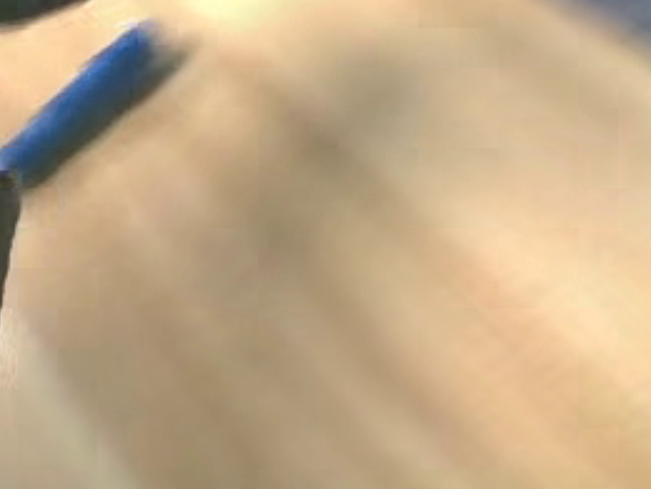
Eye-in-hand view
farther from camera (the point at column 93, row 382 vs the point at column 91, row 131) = The point at column 91, row 131
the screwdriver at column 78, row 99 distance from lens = 15.1 inches
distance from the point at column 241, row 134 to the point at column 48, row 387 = 4.5 inches
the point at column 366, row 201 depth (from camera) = 13.6 inches
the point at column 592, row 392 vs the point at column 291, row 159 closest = The point at column 592, row 392
